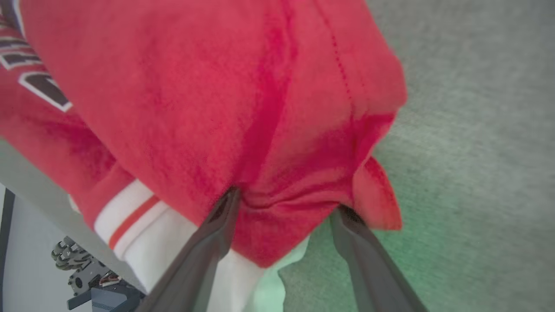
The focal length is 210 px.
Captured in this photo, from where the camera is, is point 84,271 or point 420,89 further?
point 84,271

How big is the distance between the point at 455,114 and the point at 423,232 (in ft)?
0.155

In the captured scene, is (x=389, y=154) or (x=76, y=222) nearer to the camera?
(x=389, y=154)

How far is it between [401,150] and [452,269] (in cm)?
5.2

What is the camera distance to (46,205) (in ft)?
0.555

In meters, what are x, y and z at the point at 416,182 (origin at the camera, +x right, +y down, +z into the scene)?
(0.055, 0.010, 0.083)

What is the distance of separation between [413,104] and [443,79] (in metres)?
0.013

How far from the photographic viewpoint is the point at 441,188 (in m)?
0.080

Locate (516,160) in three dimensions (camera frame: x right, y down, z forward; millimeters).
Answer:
(87, 1, 73)

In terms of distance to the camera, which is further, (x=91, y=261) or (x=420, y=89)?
(x=91, y=261)

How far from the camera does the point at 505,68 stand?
7.2 cm

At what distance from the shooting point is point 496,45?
7.2cm

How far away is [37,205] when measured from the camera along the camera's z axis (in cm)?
17.3

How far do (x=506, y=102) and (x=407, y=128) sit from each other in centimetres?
3.4

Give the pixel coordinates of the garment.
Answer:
[194,86]

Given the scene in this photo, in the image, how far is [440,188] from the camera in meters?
0.081

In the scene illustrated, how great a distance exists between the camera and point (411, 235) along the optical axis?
0.281 feet

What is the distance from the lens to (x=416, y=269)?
0.284ft
